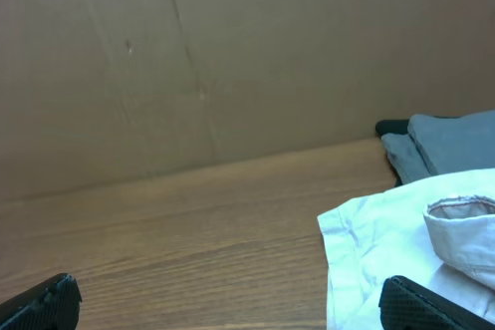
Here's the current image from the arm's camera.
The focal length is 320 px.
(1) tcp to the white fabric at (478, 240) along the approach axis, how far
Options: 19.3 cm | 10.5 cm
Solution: 10.5 cm
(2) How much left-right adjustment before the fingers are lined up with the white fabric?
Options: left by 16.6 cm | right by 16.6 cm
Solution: right by 16.6 cm
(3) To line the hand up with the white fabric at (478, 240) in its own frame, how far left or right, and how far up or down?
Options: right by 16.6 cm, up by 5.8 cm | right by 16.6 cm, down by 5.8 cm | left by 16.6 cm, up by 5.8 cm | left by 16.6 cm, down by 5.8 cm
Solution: right by 16.6 cm, down by 5.8 cm
